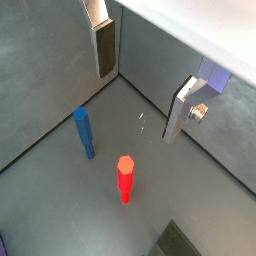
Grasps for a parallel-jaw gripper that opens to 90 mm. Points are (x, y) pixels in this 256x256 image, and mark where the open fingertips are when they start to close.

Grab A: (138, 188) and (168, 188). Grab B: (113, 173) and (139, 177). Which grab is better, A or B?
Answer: B

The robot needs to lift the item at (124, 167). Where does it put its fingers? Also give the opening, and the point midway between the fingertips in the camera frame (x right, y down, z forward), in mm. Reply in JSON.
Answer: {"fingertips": [[111, 177], [140, 178]], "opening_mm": 44, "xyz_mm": [1, 54, 231]}

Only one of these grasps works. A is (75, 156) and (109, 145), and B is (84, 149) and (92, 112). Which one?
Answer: B

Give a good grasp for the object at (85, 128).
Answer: [[71, 134], [96, 124]]

